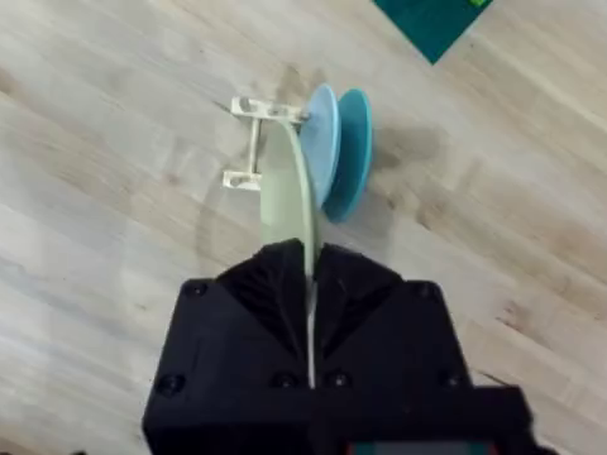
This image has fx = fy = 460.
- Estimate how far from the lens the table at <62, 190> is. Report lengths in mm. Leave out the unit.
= 437
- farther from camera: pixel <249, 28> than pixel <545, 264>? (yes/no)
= no
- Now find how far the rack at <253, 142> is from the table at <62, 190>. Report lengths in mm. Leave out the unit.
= 185
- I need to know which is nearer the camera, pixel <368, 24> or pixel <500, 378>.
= pixel <368, 24>
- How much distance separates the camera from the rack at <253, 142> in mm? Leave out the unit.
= 441
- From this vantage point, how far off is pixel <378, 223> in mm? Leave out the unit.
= 471
